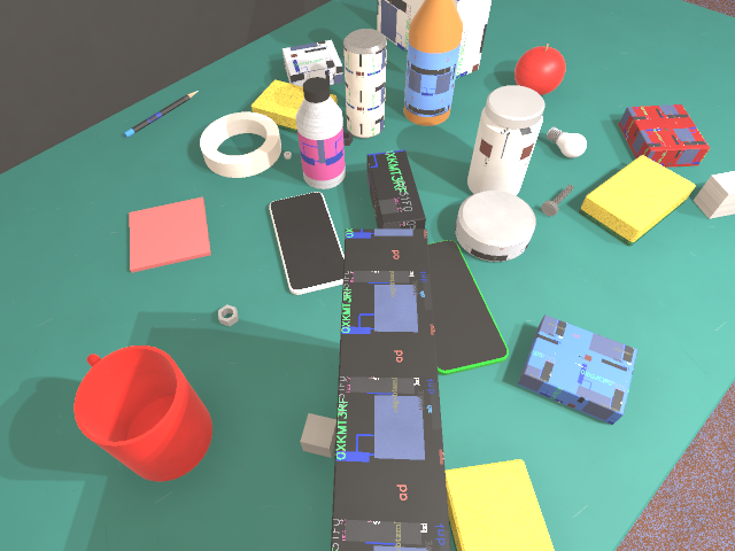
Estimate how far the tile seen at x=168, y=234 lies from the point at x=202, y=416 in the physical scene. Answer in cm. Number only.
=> 26.0
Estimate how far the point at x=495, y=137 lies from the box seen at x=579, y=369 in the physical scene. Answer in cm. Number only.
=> 25.6
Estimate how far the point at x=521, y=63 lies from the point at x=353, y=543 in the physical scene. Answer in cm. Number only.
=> 69.1
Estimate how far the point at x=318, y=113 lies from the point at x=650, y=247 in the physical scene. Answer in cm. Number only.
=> 40.6
